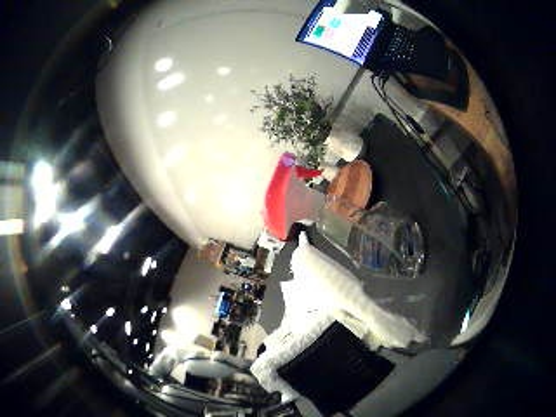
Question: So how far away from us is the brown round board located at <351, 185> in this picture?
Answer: 15.2 inches

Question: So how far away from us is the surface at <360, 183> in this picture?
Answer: 13.6 inches

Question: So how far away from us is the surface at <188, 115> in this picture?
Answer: 26.6 inches

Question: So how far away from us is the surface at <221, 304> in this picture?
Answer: 159.6 inches

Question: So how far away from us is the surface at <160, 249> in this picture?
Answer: 146.3 inches

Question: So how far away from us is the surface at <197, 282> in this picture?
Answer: 195.9 inches

